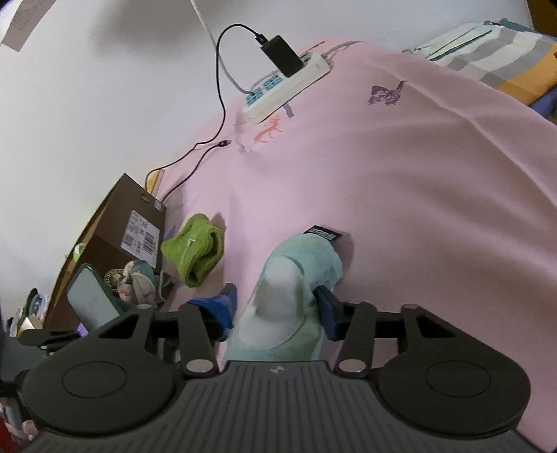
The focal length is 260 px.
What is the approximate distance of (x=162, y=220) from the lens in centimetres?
42.8

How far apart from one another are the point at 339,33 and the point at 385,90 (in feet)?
1.32

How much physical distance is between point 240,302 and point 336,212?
0.10m

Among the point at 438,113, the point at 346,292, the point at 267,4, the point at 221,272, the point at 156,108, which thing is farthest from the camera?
the point at 156,108

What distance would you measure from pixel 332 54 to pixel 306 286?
1.485 ft

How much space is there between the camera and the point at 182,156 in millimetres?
600

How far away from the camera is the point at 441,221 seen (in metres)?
0.14

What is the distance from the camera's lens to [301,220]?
0.703 ft

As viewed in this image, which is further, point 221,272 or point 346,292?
point 221,272

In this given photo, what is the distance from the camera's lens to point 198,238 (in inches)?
9.94

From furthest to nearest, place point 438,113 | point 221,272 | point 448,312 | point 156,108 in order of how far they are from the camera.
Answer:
point 156,108
point 221,272
point 438,113
point 448,312

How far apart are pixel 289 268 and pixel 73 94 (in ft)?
2.39

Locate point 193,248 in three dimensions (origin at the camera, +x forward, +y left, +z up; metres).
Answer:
(0.250, 0.086, -0.022)

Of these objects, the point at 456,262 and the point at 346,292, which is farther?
the point at 346,292

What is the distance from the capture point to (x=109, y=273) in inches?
11.36

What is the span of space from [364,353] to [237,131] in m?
0.45

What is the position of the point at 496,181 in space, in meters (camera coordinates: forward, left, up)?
(0.119, -0.137, 0.029)

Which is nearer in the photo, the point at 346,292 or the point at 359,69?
the point at 346,292

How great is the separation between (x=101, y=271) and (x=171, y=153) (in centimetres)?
44.7

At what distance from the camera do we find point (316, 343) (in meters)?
0.11

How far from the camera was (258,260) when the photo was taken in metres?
0.22

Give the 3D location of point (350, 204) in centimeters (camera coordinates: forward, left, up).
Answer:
(19.0, -5.4, 1.7)

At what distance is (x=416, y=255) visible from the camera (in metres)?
0.14
